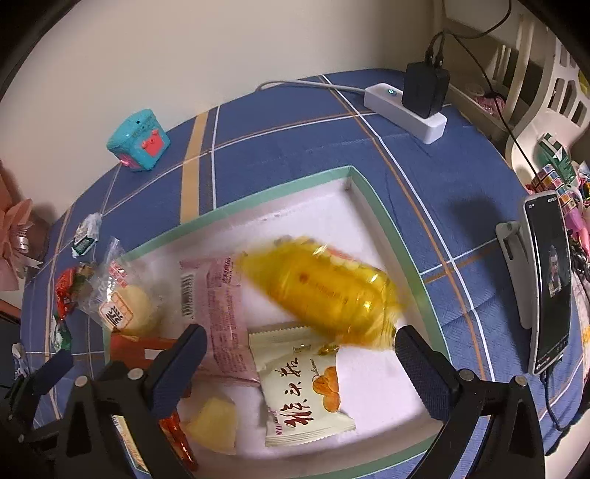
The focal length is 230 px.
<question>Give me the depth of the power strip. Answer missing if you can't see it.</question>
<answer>21.1 centimeters.</answer>
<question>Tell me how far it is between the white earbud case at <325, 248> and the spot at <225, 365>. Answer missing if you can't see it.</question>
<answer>missing</answer>
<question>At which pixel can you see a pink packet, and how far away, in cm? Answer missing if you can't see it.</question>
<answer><218, 313>, 14.3 centimeters</answer>
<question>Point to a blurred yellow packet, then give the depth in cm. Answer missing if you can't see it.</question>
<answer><325, 290>, 12.6 centimeters</answer>
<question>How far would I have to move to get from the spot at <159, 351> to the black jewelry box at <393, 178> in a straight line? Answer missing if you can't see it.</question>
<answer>missing</answer>
